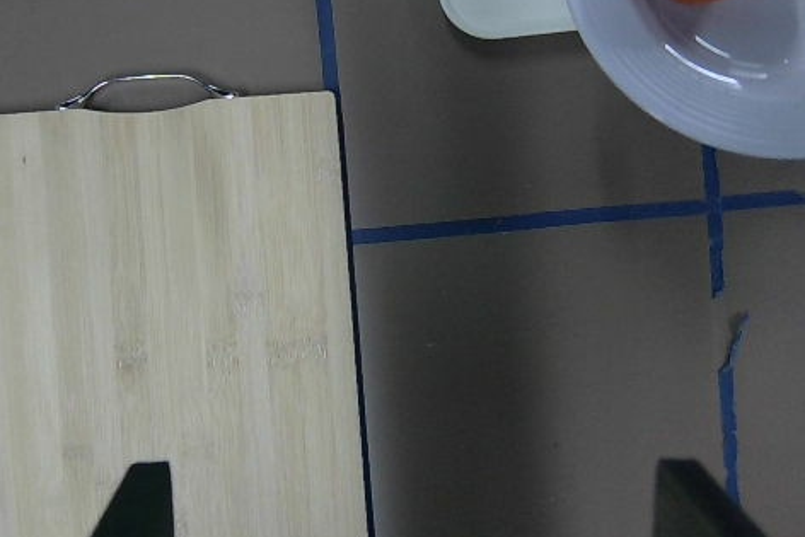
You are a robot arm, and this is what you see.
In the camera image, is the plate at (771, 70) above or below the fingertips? above
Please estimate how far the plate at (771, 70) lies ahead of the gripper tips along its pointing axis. 25.2 cm
